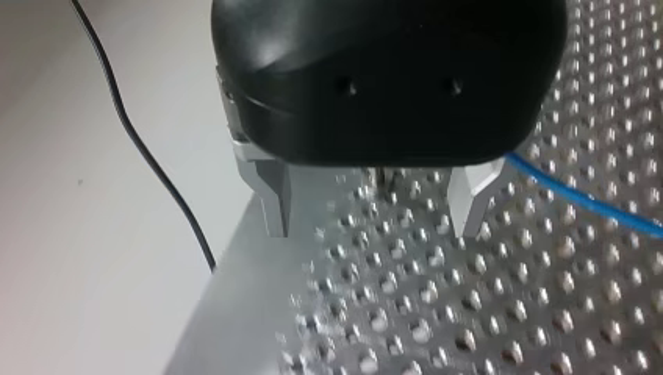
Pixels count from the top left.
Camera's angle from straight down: 39°
